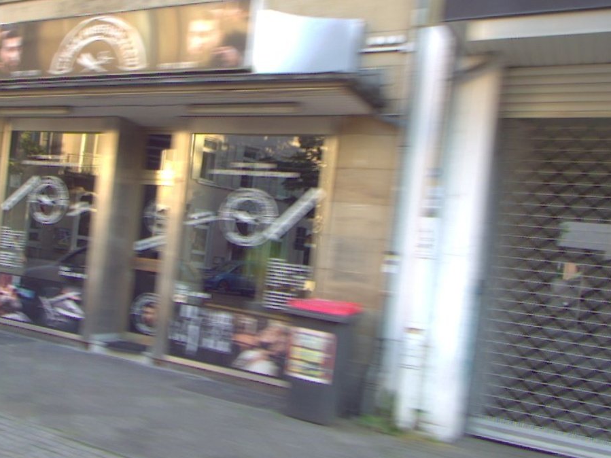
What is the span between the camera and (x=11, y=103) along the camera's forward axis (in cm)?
774

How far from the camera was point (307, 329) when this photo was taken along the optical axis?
6049mm

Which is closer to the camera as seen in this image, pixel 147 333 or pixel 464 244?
pixel 464 244

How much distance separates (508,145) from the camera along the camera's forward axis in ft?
22.5

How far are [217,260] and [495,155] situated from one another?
8.20 metres

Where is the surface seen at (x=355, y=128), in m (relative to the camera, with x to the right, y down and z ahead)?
(0.47, -0.95, 6.92)

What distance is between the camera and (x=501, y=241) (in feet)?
25.5

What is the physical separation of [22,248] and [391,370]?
5.56 metres

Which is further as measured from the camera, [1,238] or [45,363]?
[1,238]

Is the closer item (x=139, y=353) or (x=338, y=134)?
(x=338, y=134)

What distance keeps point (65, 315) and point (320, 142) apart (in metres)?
3.80

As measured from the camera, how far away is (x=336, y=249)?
686cm

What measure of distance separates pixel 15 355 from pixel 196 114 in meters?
3.39

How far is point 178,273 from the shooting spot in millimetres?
7565

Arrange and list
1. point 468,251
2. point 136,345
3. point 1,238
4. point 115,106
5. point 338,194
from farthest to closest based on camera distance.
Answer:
point 1,238
point 136,345
point 115,106
point 338,194
point 468,251

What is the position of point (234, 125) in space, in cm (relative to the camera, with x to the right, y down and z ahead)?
(-79, -110, 743)

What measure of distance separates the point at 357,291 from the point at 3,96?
15.1 feet

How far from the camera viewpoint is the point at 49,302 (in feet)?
26.9

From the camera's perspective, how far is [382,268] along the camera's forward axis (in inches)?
263

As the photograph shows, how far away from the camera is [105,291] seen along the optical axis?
26.3 feet

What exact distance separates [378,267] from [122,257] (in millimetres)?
3399

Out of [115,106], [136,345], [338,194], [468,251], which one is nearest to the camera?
[468,251]

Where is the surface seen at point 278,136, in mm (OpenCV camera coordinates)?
(-301, -946, 7266)
